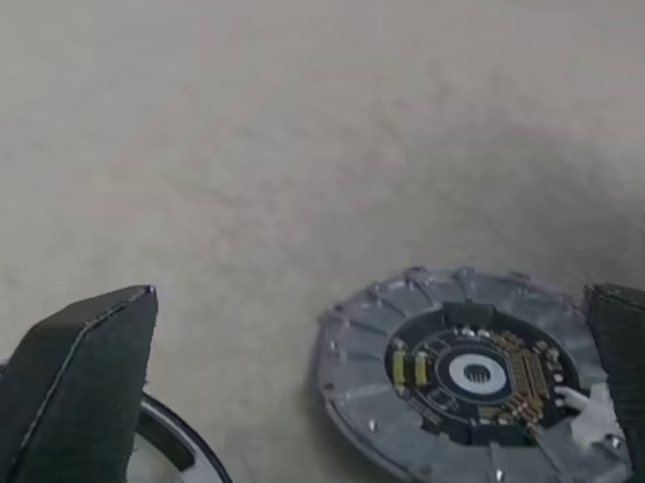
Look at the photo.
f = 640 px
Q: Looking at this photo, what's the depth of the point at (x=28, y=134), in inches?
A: 9.2in
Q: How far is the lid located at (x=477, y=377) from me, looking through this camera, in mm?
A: 159mm
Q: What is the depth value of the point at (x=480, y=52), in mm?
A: 380mm
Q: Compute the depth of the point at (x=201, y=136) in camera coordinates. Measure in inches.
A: 10.1in
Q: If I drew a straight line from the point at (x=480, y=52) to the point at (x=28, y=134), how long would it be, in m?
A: 0.260m
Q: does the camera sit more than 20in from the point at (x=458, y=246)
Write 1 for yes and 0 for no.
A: 0
